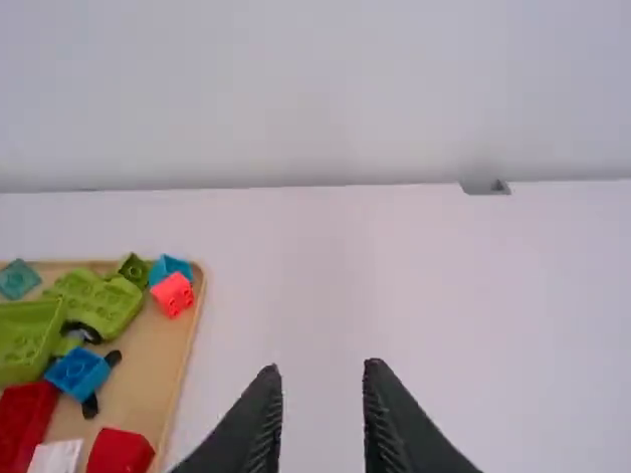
What's the distance to the point at x=555, y=22 from the camera position, in cm?
45.2

What's the distance to the point at x=171, y=219 from the camera position, in cm?
50.7

What's the distance to the brown tray at x=145, y=373 from the camera position, in cm?
34.0

What's the distance to the point at x=318, y=107 from the camera position, in cm?
51.4

What's the distance to the point at x=596, y=87 from the camera position, in cm?
50.0

What's the distance to the point at x=252, y=163 from the camera position, in cm?
56.3

What is the Euclidean distance between the brown tray at x=145, y=373 and the point at x=171, y=219, in cm?
22.2

